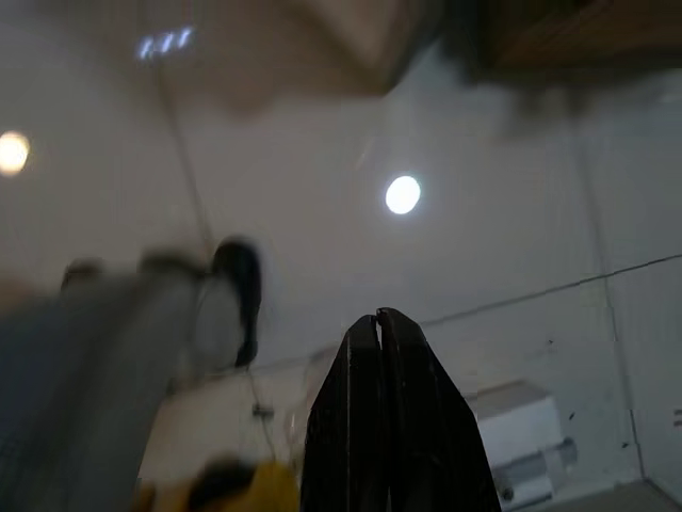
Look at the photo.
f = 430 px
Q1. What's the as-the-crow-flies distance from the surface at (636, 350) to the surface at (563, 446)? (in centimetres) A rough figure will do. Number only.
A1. 20

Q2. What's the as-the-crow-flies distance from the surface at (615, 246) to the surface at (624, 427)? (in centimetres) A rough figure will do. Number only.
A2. 29

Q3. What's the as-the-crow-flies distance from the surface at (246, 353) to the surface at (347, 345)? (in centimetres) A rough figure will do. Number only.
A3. 57

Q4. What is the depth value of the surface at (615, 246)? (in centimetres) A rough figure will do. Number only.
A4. 70

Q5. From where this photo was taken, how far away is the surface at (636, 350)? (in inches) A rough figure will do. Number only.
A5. 27

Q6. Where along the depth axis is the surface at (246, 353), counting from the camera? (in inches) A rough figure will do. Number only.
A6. 25

